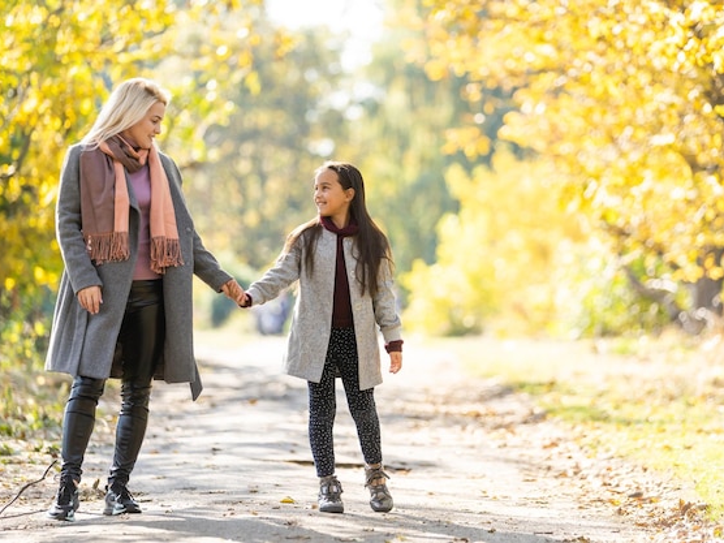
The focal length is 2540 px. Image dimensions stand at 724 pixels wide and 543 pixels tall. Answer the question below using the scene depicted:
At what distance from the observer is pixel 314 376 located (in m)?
12.2

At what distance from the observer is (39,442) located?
17152 mm

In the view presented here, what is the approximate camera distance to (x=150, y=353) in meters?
11.7

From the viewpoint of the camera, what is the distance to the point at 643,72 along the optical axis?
845 inches

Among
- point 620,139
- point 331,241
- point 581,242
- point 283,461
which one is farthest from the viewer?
point 581,242

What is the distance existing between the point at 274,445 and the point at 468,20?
7761 millimetres

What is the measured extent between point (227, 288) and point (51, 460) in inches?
153

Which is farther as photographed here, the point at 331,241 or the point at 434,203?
the point at 434,203

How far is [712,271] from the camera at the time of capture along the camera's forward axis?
92.5 feet

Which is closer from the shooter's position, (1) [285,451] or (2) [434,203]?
(1) [285,451]

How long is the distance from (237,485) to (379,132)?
64908 millimetres

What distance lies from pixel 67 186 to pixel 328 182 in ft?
4.95

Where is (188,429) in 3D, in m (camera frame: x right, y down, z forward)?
(-1.36, 1.23, 19.91)

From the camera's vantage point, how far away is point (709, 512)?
1292 centimetres

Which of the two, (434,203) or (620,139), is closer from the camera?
(620,139)

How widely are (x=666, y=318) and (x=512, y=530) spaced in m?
28.4

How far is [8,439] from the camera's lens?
17.1 metres

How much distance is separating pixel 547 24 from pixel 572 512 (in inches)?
379

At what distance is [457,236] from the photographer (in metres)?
57.2

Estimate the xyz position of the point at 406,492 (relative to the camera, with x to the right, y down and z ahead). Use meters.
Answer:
(0.25, 1.23, 14.14)

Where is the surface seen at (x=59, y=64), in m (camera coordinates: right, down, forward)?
(-2.63, -1.80, 22.12)

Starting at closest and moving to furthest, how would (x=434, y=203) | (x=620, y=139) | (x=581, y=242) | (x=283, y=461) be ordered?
1. (x=283, y=461)
2. (x=620, y=139)
3. (x=581, y=242)
4. (x=434, y=203)

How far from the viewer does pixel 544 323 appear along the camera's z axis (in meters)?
50.1
